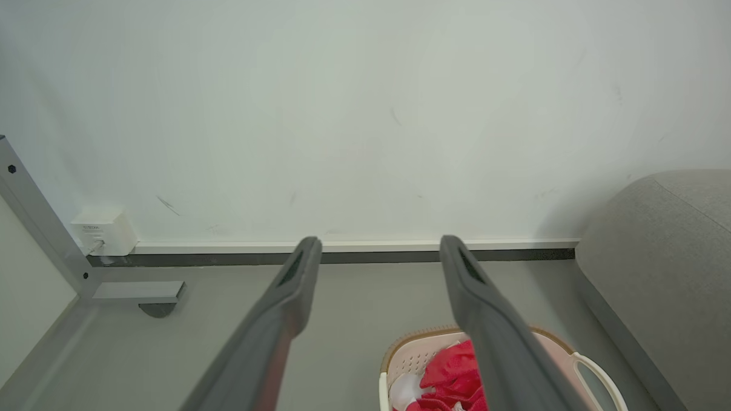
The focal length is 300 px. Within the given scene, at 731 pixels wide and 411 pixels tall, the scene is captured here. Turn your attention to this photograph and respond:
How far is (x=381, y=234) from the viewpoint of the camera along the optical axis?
71.9 centimetres

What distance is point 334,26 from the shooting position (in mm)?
479

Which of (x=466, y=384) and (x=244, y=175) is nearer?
(x=466, y=384)

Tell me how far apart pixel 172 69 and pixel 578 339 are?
3.046 ft

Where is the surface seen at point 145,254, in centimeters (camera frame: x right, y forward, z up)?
(-52.1, 69.4, -11.6)

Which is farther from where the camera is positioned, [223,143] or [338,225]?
[338,225]

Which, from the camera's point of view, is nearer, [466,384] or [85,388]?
[466,384]

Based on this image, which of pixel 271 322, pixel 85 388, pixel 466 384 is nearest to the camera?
pixel 271 322

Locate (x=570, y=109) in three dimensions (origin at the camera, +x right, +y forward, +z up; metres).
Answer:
(0.402, 0.568, 0.188)

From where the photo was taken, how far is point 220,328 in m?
0.595

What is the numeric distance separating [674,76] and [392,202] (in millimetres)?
604

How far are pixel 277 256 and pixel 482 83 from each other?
0.586 m

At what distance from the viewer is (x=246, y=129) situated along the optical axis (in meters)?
0.563

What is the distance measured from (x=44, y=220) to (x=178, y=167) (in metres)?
0.223

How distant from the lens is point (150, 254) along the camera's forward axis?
27.45 inches

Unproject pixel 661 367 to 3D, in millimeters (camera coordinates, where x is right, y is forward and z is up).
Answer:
(477, 425, -260)

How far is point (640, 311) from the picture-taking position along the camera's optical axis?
0.469 m

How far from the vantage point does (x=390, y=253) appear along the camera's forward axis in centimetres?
74.9

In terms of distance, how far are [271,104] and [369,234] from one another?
0.355 meters

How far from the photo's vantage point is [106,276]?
0.667m

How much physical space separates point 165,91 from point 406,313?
629 mm

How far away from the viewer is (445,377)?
0.402 metres

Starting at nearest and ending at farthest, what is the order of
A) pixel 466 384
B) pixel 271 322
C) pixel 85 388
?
pixel 271 322 → pixel 466 384 → pixel 85 388
